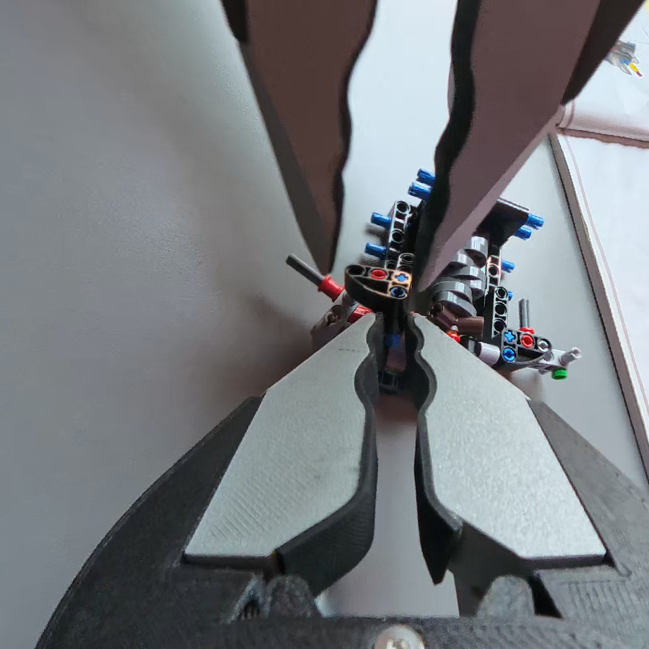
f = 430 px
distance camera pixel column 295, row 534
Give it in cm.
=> I'd say 6.6 centimetres.
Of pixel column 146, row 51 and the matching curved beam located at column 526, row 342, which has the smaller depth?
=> That would be the matching curved beam located at column 526, row 342.
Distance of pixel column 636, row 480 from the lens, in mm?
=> Close to 177 millimetres.
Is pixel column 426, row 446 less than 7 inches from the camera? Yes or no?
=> yes
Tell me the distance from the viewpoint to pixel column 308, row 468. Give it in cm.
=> Approximately 7.8 centimetres.
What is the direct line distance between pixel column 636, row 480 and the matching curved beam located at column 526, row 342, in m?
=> Roughly 0.097 metres in a straight line.
